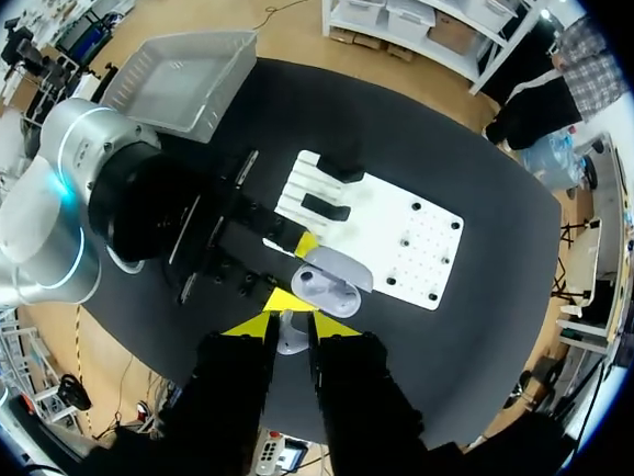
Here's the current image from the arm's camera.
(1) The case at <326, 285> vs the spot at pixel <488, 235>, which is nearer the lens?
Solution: the case at <326, 285>
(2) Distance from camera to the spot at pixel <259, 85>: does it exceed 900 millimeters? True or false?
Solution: false
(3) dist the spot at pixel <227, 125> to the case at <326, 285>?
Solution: around 345 millimeters
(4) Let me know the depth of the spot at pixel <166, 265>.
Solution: around 333 millimeters
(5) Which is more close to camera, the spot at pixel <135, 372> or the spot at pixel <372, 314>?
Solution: the spot at pixel <372, 314>
